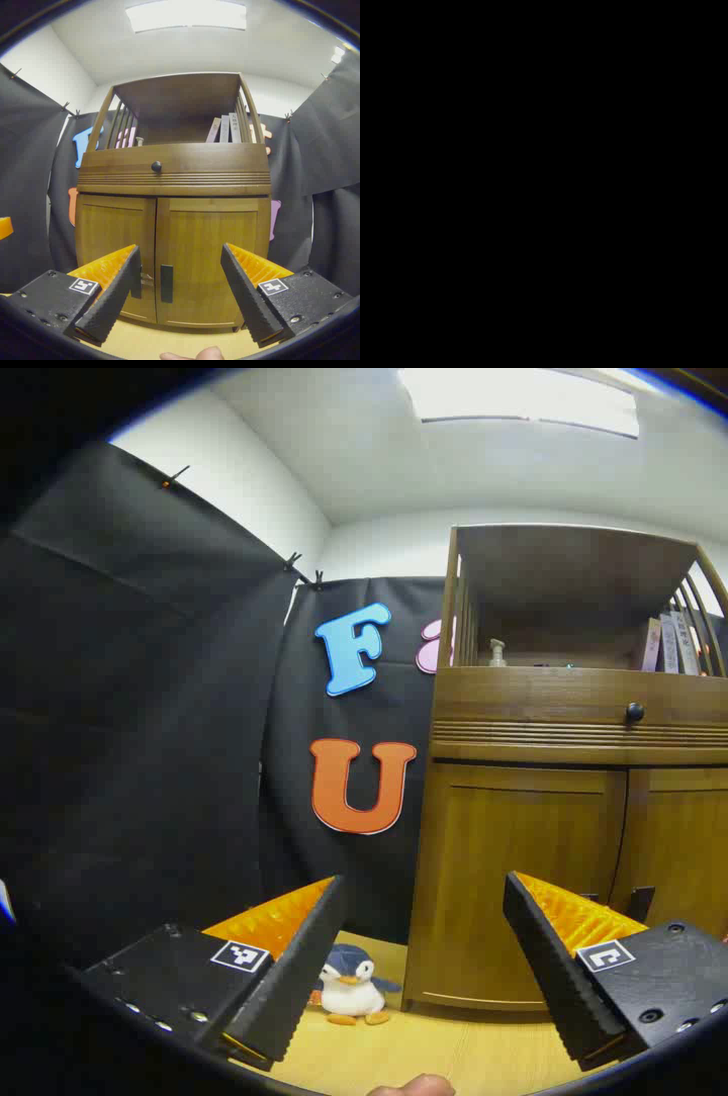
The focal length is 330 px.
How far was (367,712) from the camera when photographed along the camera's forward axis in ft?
2.88

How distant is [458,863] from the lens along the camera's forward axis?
365 millimetres

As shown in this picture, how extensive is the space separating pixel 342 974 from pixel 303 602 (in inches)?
43.89

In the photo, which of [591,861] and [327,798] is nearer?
[591,861]

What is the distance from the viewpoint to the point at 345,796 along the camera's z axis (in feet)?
2.78

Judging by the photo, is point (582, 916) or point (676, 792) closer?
point (582, 916)

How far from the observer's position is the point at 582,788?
0.32m

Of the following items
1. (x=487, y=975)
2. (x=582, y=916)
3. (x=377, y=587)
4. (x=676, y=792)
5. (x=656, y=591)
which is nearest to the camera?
(x=582, y=916)

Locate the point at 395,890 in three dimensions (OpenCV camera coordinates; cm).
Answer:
(6.5, 48.0, 77.0)

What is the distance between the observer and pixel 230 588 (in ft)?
2.57

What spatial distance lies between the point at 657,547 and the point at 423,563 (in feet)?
4.13

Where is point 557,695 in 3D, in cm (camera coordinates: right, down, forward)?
(24.0, -5.5, 35.0)

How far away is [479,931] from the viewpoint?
1.106 ft

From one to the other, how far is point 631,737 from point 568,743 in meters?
0.09

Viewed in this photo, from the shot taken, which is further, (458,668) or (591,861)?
(458,668)

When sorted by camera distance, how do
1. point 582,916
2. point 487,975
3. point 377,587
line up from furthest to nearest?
point 377,587
point 487,975
point 582,916

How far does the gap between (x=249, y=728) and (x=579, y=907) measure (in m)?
0.85

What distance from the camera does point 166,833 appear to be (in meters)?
0.61

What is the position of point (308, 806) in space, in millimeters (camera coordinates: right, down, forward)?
(-161, 229, 867)

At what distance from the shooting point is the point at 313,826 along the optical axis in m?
0.85

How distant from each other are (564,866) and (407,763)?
530 mm

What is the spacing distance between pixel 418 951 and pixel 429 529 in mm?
2035

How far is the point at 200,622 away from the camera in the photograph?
2.347ft
